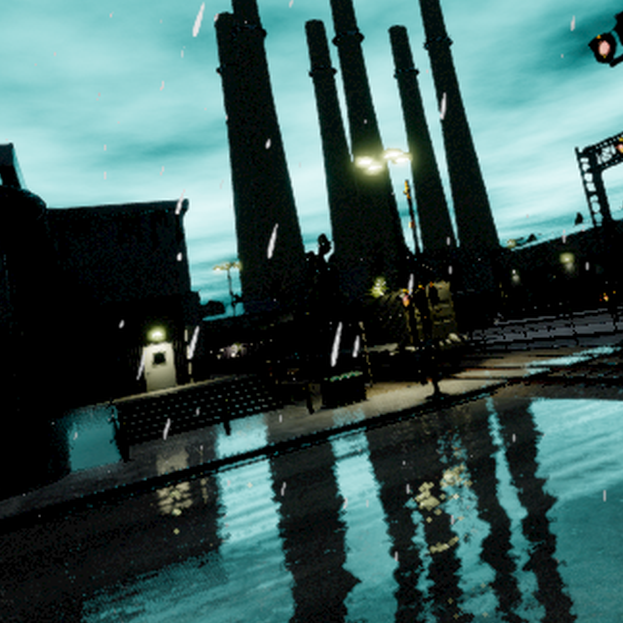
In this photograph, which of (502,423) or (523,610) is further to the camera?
(502,423)

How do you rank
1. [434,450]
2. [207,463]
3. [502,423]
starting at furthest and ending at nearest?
[207,463], [502,423], [434,450]

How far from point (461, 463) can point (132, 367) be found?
26.2 meters

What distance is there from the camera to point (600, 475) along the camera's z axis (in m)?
10.3

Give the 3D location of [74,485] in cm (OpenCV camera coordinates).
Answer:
(-644, 466, 2012)

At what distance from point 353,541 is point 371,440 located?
7870 mm

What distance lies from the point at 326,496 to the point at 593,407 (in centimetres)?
734

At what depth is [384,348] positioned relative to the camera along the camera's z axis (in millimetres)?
30635

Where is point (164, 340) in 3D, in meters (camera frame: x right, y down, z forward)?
(-7.71, 1.27, 36.87)

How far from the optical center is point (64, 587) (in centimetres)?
1161

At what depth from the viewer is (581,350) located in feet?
86.5

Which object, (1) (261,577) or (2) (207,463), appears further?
(2) (207,463)

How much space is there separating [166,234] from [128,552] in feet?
141

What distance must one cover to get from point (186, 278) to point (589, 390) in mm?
40253

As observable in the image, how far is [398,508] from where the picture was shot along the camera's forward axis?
11335 millimetres

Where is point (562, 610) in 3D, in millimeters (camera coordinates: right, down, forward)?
(2611, 2999, 6580)

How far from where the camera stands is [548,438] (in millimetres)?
13573

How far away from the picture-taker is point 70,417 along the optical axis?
2884 cm

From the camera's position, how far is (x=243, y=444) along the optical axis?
20685 millimetres

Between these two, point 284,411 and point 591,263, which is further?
point 591,263

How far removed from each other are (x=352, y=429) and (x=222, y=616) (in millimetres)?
11523

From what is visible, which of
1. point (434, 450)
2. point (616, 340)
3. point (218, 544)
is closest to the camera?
point (218, 544)

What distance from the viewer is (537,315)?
222 feet
